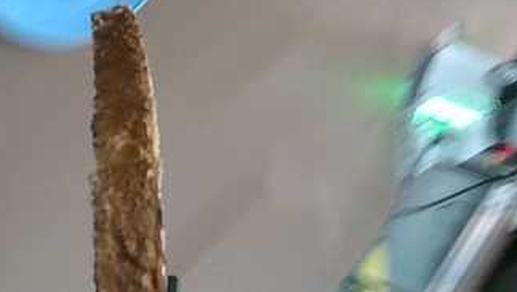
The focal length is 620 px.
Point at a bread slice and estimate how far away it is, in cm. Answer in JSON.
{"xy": [125, 125], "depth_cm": 13.6}
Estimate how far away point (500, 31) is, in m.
1.308
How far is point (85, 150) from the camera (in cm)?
51.2
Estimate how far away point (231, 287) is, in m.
0.752
